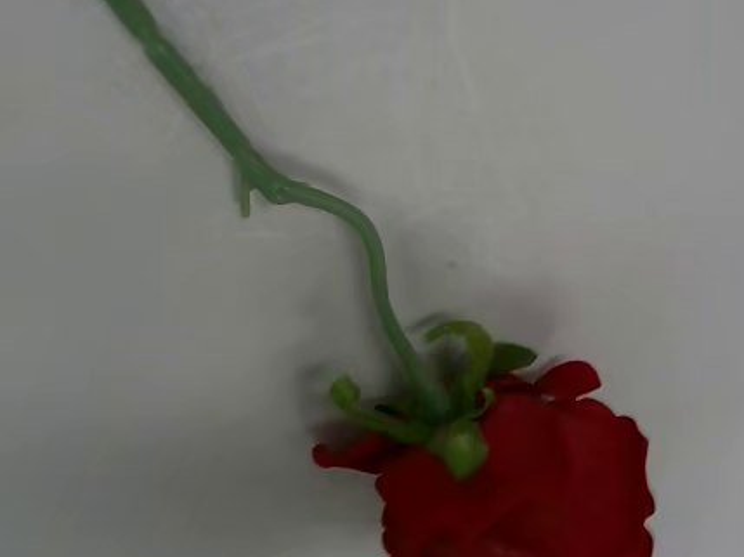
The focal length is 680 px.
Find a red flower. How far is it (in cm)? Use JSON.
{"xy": [559, 493], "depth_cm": 16.9}
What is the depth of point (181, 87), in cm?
14.6
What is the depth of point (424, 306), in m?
0.198
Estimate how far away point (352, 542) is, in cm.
24.9
